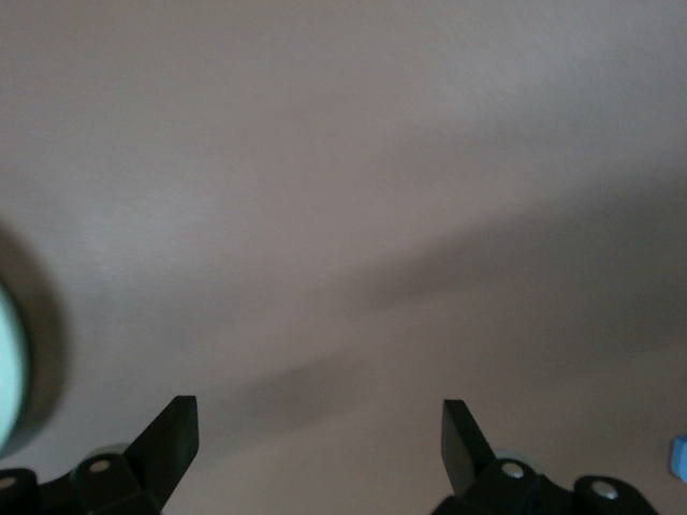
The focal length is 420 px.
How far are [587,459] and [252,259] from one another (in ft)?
0.887

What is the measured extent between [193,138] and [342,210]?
9.9 cm

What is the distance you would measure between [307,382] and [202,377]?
0.070 metres

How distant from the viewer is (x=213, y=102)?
0.245 metres

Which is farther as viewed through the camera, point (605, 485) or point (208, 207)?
point (208, 207)

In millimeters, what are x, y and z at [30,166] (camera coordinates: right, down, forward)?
(-193, -58, 251)

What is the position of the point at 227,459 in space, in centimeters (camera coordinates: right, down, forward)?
(-8.4, 13.8, 28.8)

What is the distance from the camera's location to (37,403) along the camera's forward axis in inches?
10.96

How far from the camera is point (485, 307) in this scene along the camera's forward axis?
269 mm

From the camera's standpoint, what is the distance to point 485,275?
0.265 m

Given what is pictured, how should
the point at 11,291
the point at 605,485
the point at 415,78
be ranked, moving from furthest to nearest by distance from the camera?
1. the point at 11,291
2. the point at 415,78
3. the point at 605,485

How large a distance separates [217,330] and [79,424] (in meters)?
0.119

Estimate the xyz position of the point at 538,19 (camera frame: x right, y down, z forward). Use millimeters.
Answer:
(110, -139, 237)

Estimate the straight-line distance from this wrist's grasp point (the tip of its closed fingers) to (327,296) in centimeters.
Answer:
11.0

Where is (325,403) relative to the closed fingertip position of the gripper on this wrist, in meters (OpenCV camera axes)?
(-0.004, 0.034, 0.116)

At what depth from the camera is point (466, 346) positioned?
0.899ft

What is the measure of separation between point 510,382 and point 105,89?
31.4 cm

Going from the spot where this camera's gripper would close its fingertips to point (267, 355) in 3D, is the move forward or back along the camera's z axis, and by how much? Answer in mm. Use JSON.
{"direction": "forward", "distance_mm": 110}

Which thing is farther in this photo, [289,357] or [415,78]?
[289,357]

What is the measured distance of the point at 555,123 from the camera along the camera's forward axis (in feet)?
0.813

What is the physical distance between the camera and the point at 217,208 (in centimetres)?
25.6

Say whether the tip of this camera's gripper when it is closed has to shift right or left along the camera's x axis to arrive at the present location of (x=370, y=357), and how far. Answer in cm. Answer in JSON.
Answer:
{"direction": "right", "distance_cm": 2.6}

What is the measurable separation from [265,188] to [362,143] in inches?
2.54

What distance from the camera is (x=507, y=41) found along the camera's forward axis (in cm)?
23.9

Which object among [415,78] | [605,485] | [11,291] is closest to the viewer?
[605,485]

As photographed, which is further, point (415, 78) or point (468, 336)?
point (468, 336)

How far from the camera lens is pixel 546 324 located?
10.70 inches
